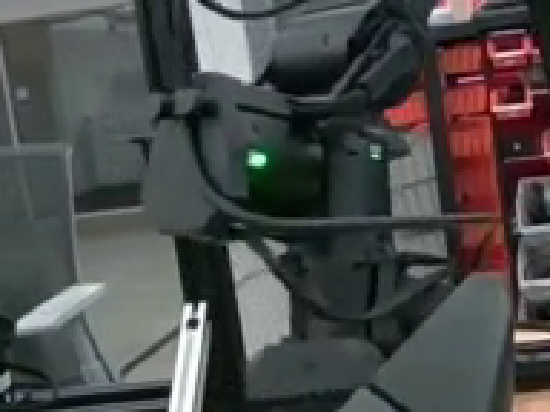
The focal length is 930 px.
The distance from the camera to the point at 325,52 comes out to 18.9 inches.
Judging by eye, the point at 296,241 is 18.2 inches from the camera.
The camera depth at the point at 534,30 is 26.4 inches.
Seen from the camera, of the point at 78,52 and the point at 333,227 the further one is the point at 78,52.
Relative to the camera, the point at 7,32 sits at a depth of 188.4 inches.
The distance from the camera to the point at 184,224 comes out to 17.6 inches.
